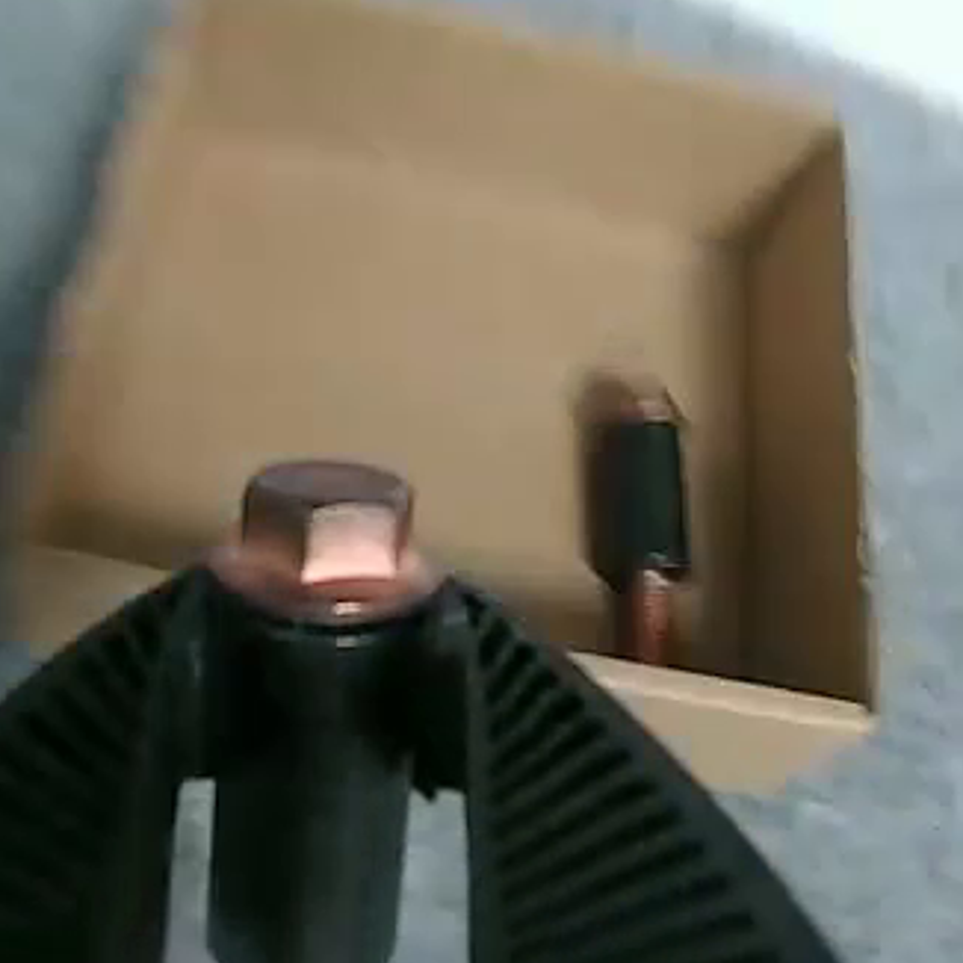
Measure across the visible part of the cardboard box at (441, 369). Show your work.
Actual size ≈ 15.9 cm
Edges: (67, 294), (857, 454)
Size in the image = √((857 - 67)² + (454 - 294)²) = 806 px
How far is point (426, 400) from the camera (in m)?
0.303
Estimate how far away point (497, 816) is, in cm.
9.4
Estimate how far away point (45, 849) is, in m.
0.087
